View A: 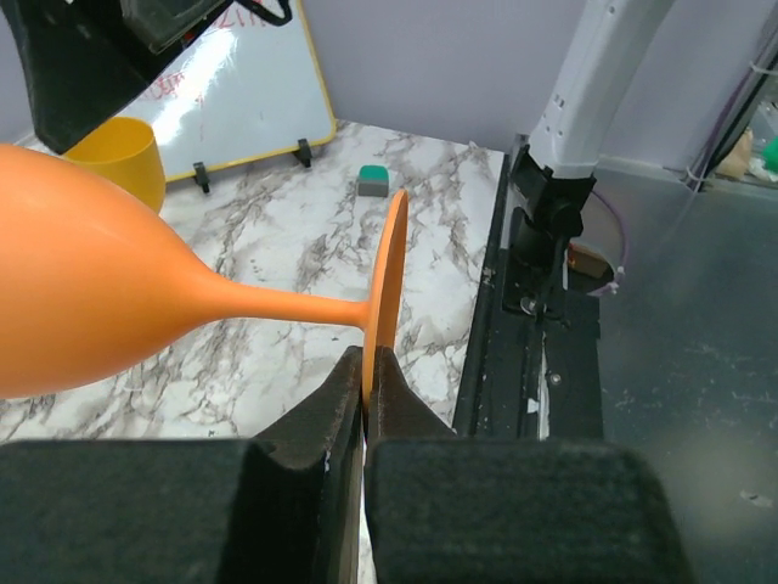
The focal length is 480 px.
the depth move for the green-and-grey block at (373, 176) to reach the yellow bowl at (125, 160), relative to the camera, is closer
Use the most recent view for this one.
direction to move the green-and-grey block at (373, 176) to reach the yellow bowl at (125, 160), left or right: left
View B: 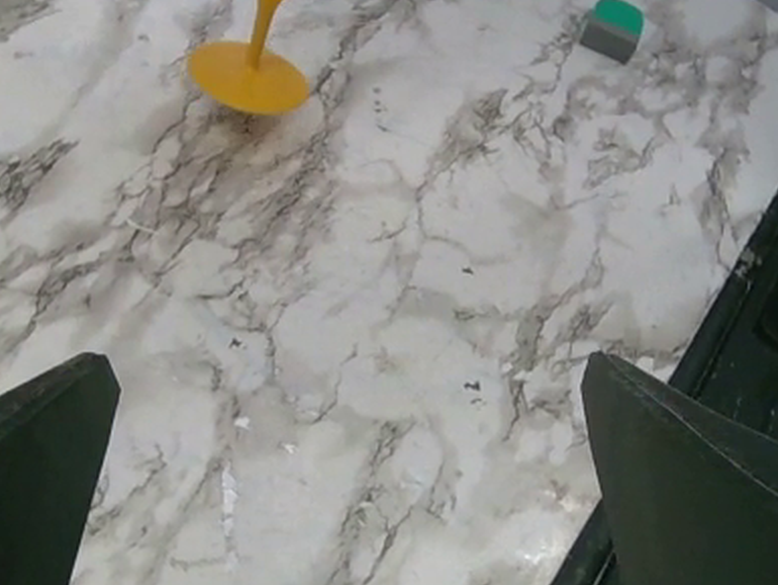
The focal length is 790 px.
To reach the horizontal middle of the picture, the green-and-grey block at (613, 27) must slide left.
